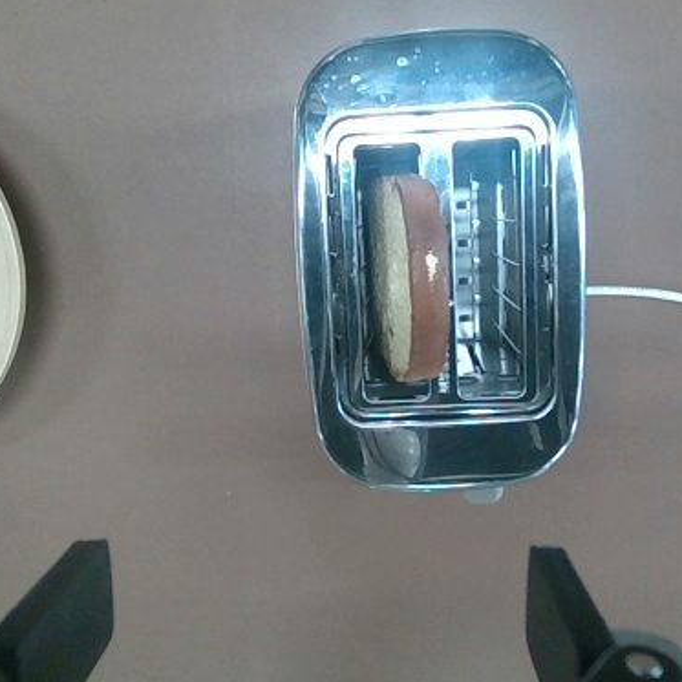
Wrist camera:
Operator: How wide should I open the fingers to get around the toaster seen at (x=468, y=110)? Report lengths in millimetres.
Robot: Approximately 155 millimetres.
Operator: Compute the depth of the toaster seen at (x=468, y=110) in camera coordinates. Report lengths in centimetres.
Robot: Approximately 36.8 centimetres.
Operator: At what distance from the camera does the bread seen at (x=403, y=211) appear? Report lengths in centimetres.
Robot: Approximately 33.3 centimetres.
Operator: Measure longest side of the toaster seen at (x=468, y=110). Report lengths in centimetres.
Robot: Approximately 24.6 centimetres.
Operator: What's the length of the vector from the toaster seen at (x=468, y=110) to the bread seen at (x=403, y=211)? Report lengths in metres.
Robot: Approximately 0.076 metres.
